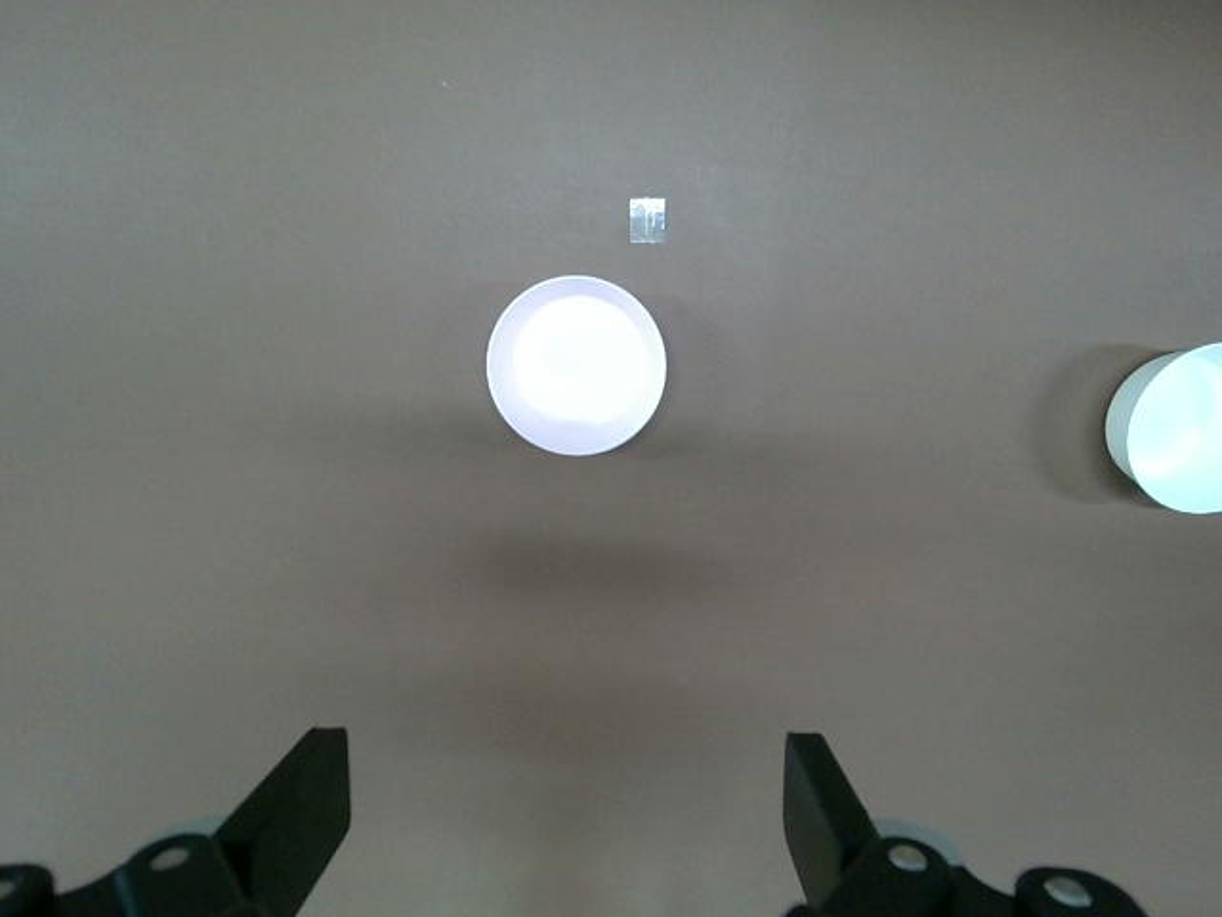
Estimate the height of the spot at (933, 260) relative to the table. It's 0.0cm up.
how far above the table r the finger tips I'd estimate 38.9cm.
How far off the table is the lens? The camera is at 53.4cm.
